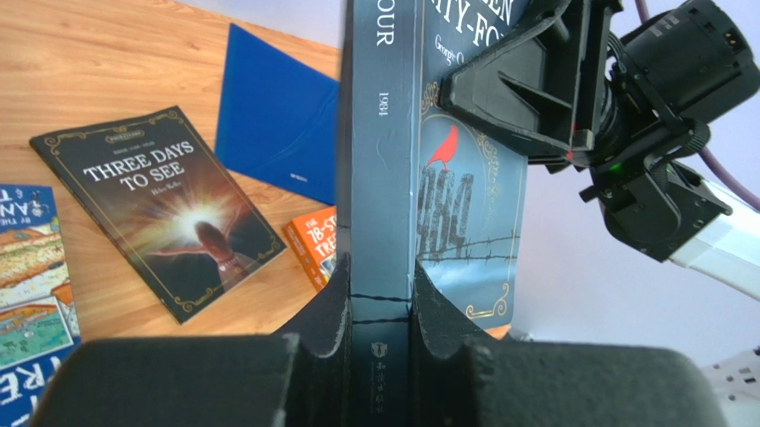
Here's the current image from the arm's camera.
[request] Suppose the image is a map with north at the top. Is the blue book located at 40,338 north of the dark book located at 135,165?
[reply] No.
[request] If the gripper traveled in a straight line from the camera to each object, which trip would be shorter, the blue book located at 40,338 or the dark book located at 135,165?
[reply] The blue book.
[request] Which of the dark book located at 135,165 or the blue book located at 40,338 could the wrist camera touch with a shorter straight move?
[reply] The blue book.
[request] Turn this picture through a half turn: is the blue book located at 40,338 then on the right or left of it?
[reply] Right.
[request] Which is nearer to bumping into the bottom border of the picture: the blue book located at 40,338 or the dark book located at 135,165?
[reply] The blue book.
